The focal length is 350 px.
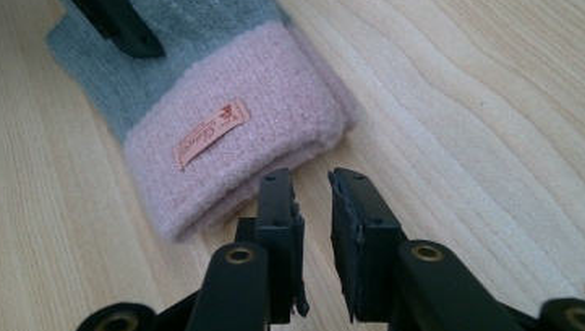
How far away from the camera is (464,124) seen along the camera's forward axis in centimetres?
14.8

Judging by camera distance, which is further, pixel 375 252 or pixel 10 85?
pixel 10 85

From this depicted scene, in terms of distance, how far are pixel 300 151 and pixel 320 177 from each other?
0.060 ft

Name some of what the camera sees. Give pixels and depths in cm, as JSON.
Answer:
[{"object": "small orange label", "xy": [211, 132], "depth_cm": 13.4}]

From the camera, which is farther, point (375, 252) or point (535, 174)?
point (535, 174)

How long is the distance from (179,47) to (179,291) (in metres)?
0.110

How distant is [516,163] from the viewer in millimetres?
140

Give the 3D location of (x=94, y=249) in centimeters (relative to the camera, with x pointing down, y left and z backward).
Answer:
(3.8, 9.0, -15.6)

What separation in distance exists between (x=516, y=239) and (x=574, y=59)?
81 mm

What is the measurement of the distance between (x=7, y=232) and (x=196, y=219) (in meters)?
0.108

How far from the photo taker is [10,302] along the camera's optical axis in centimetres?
15.4

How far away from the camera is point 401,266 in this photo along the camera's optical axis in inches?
2.67

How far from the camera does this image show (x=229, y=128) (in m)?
0.132

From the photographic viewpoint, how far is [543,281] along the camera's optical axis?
4.91 inches

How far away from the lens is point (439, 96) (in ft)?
0.504

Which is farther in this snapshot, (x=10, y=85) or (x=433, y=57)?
(x=10, y=85)

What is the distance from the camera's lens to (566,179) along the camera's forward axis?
5.31 inches

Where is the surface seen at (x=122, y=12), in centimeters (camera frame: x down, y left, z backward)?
(-6.4, 7.1, -14.6)
